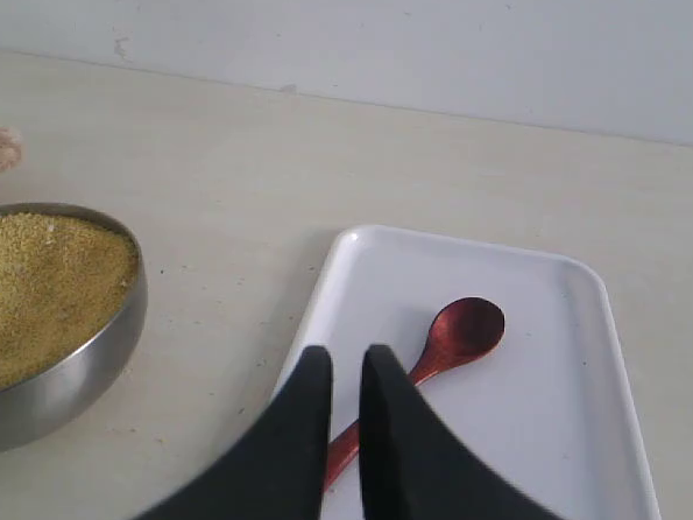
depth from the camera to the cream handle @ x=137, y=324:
Cream handle not visible
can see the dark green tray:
0
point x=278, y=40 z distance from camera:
645 mm
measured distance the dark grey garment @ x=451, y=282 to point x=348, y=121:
Not found
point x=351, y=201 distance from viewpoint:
500 mm
